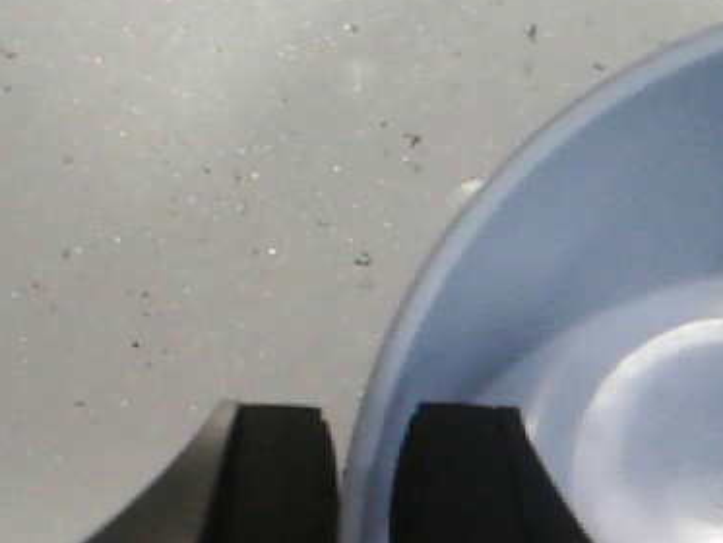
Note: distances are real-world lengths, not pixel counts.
direct distance the spot at pixel (258,28)–the spot at pixel (650,187): 7.3cm
point-to-point distance the spot at pixel (627,297)–the spot at pixel (365,218): 4.7cm
the spot at pixel (650,187) z distance from camera: 14.1cm
